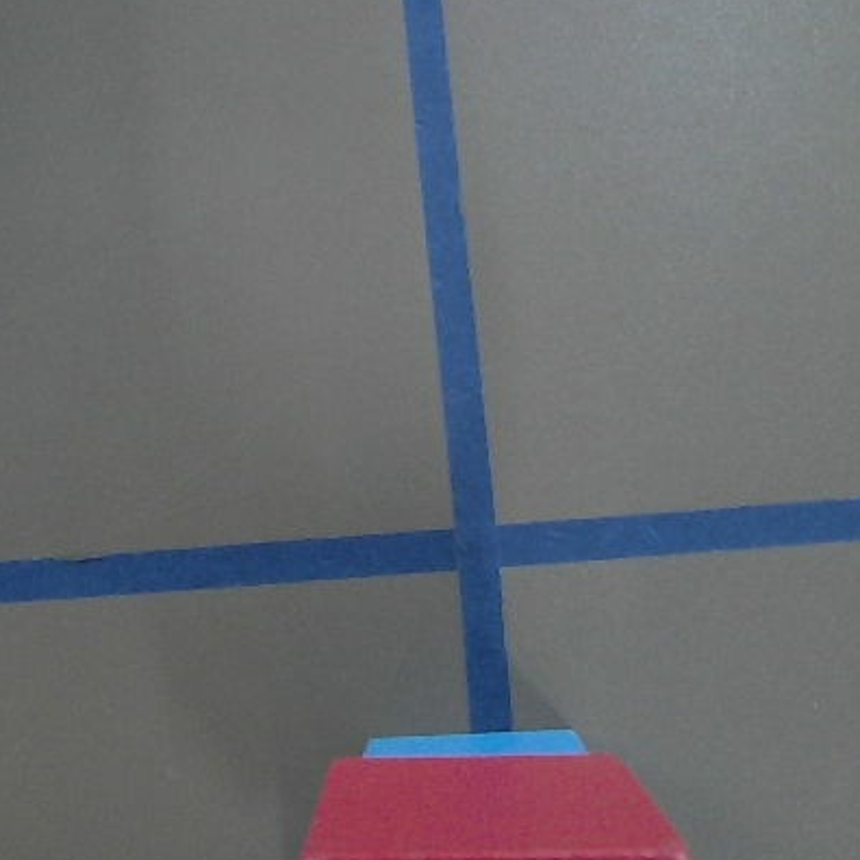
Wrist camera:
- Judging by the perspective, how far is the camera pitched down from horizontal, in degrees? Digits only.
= 84
